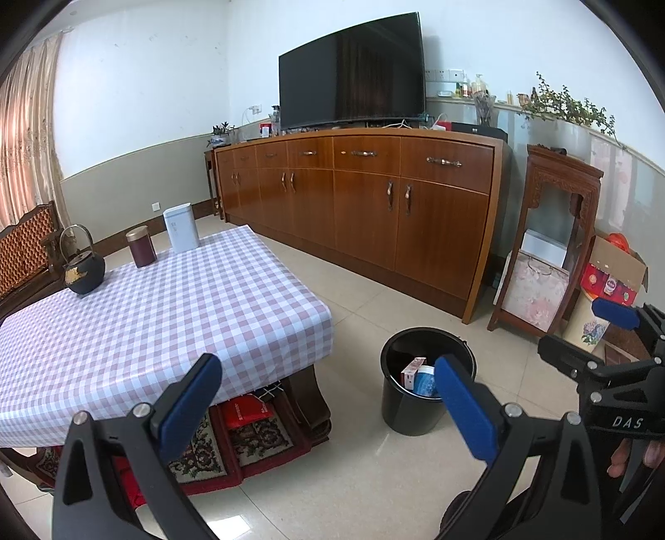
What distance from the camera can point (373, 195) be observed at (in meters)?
1.090

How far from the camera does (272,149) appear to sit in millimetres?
1459

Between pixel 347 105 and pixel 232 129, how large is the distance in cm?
164.1

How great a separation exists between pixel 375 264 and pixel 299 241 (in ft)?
1.991

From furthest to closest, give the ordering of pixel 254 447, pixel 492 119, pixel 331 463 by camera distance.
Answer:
pixel 492 119 → pixel 331 463 → pixel 254 447

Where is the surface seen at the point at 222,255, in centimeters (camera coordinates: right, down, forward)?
(-25.3, -6.9, 59.1)

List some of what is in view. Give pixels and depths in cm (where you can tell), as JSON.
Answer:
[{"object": "long wooden sideboard", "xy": [373, 208], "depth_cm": 111.8}, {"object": "black teapot", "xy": [85, 271]}, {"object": "low table", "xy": [166, 298], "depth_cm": 43.8}, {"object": "white box", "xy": [180, 228], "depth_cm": 60.5}, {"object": "maroon tin", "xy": [141, 246], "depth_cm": 55.6}, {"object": "black bucket", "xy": [428, 379]}]

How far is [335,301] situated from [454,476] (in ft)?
2.922

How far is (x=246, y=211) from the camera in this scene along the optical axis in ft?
6.621

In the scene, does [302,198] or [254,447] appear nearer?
[254,447]

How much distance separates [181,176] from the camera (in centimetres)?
229.0

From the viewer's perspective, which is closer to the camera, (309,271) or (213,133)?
(309,271)

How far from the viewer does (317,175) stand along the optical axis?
4.208 feet

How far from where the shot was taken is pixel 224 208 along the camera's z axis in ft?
7.631

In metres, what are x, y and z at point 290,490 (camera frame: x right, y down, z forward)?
(-0.086, 0.524, 0.478)

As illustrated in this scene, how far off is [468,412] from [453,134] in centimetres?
95.3

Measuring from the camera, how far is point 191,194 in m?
2.470

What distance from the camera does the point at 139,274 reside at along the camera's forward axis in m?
0.541
